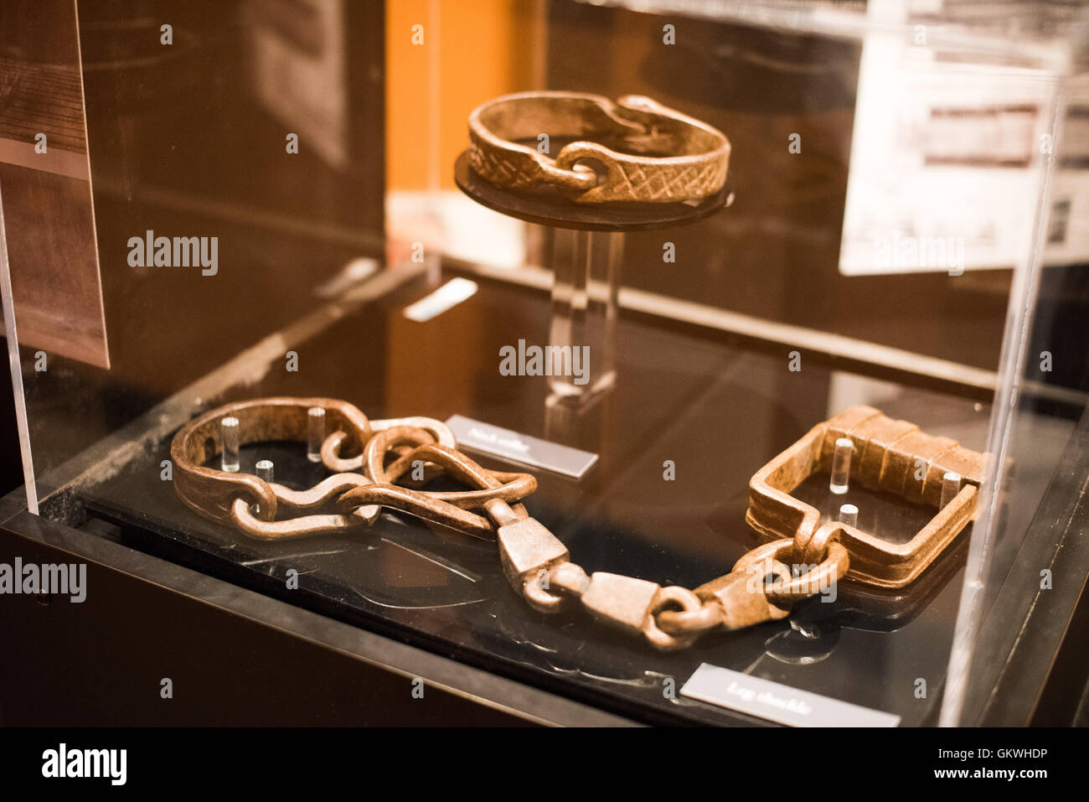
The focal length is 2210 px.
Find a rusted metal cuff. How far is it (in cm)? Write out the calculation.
Location: (592, 129)
Endpoints: (471, 133), (728, 162)
Size in the image = sqrt((728 - 471)^2 + (162 - 133)^2) = 259 px
Actual size ≈ 13.5 cm
Distance from the camera = focal length * actual size / size in the image = 2210 * 13.5 / 259 = 115.2 cm
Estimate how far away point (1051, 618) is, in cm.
104.1
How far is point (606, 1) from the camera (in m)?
1.348
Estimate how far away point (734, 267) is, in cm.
138.5
